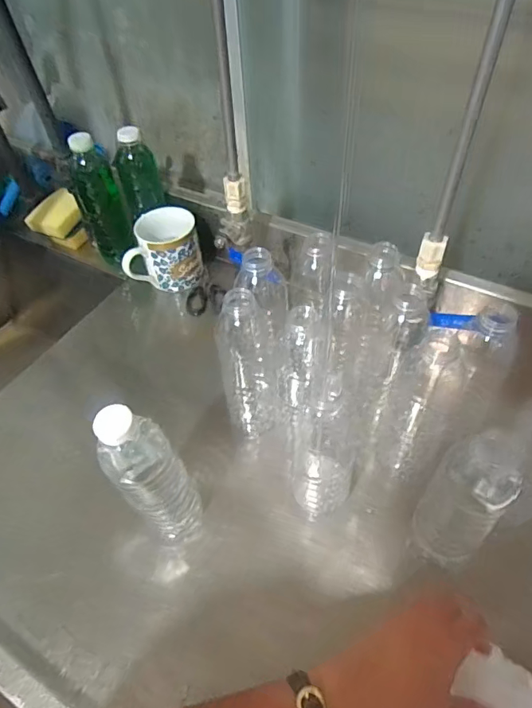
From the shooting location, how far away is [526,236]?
62.3 cm

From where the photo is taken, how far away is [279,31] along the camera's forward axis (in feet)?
2.021

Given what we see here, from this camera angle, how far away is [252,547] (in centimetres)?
52.0

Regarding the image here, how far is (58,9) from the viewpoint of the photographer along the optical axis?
2.749 feet

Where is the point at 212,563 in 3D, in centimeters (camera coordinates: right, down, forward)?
(-5.7, 22.1, 51.4)

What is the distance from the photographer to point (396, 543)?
1.667 ft

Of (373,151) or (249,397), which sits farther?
(373,151)

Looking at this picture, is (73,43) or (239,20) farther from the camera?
(73,43)

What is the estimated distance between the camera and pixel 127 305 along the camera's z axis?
3.001 feet

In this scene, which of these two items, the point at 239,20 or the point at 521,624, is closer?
the point at 521,624

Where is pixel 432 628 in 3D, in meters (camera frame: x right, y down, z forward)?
(0.126, 0.210, 0.371)

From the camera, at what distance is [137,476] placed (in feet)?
1.394

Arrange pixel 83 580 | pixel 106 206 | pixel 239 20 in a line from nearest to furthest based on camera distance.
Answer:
pixel 83 580
pixel 239 20
pixel 106 206

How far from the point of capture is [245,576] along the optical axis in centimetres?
50.2

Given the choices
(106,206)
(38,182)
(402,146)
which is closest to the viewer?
(402,146)

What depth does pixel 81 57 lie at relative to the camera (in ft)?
2.910

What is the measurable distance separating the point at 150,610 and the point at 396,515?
0.886 feet

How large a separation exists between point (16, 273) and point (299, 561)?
935mm

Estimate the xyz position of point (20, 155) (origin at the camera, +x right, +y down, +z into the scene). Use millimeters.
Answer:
(-417, -338, 827)

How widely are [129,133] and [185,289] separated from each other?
0.757 feet

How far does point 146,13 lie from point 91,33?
16.2 cm

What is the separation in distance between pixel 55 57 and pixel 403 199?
694 mm

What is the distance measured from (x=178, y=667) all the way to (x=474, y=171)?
646 millimetres
